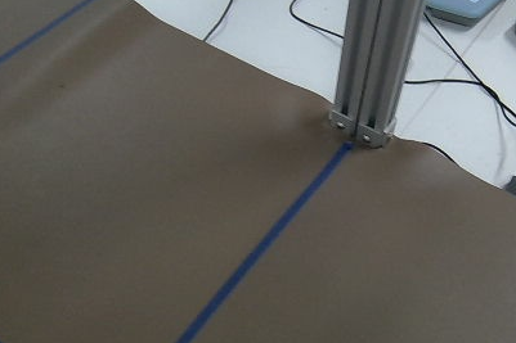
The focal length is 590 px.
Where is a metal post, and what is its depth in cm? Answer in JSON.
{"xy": [381, 30], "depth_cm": 52.0}
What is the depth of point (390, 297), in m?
0.53
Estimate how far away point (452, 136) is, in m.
0.78
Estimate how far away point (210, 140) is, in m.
0.61
